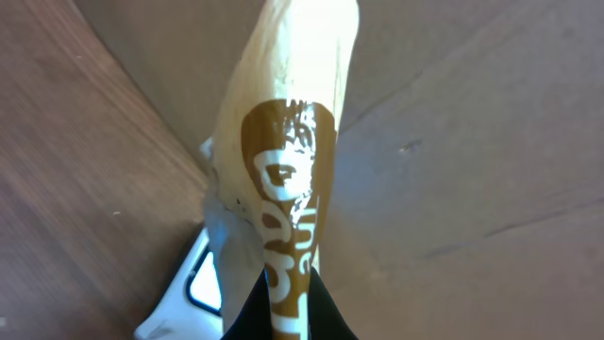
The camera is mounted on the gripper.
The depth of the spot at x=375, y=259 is 31 centimetres.
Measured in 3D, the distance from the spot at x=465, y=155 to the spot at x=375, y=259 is 14 centimetres.
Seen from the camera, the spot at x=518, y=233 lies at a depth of 24 centimetres.
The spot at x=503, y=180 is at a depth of 23 centimetres.
